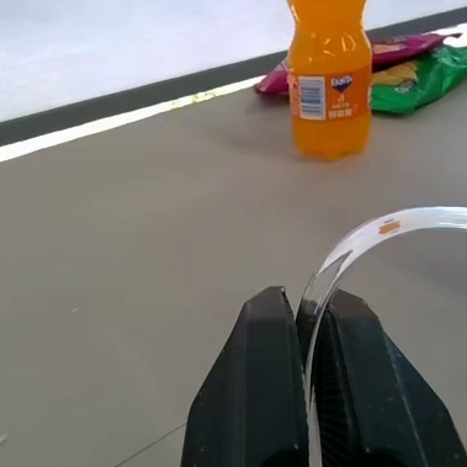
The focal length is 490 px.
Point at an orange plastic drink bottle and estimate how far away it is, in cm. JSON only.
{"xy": [332, 78], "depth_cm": 33.6}
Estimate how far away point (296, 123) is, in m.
0.38
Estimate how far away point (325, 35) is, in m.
0.33
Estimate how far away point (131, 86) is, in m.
0.64
